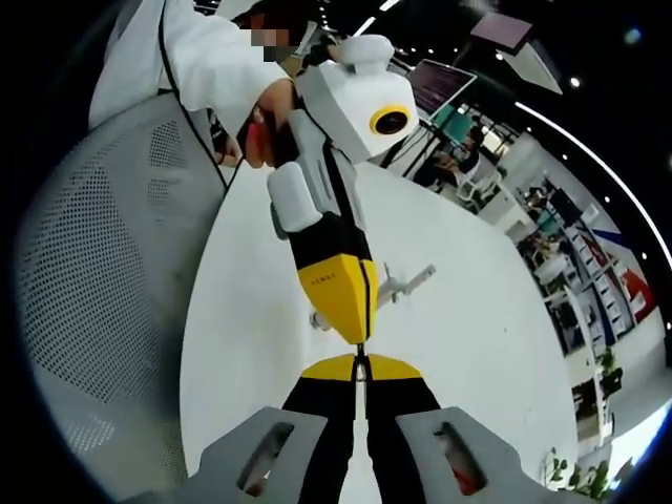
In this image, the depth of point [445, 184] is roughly 226.1cm.
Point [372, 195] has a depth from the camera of 46.8cm.
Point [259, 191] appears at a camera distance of 32.0cm.
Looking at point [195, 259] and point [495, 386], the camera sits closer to point [195, 259].
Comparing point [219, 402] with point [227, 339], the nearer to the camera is point [219, 402].
